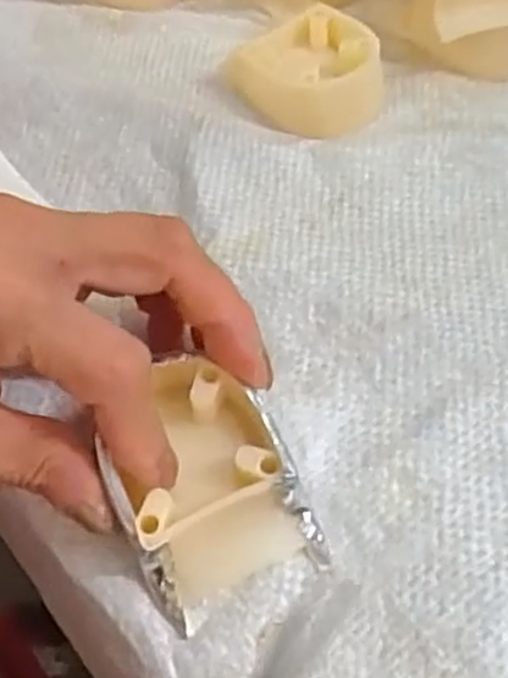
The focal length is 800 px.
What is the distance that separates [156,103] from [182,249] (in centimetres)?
12.6

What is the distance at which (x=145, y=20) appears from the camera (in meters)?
0.338

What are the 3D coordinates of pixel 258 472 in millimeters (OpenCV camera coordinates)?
(1, 34, 209)

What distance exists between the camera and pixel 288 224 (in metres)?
0.271

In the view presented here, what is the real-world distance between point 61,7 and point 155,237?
18.7cm

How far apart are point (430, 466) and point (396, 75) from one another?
173 mm

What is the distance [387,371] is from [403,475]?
3.4cm

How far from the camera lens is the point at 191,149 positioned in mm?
290

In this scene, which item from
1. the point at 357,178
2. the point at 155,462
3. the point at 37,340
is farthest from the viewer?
the point at 357,178

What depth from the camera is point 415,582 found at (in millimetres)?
208

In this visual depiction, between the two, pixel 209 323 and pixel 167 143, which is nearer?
pixel 209 323

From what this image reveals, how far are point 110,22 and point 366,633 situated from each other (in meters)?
0.266

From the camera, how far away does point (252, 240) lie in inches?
10.42

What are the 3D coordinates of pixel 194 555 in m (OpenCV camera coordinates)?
(-0.016, 0.057, 0.213)

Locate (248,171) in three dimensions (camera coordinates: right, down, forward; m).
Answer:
(-0.002, -0.061, 0.285)

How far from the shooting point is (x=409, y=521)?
0.711ft

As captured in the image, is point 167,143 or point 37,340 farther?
point 167,143

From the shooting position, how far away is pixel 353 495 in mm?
222

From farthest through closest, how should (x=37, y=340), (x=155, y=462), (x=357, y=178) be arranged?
1. (x=357, y=178)
2. (x=155, y=462)
3. (x=37, y=340)

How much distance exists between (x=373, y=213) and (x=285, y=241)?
36mm

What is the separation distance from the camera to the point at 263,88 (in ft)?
0.990

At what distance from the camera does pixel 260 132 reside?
0.977 feet

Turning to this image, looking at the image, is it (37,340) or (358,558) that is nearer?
(37,340)
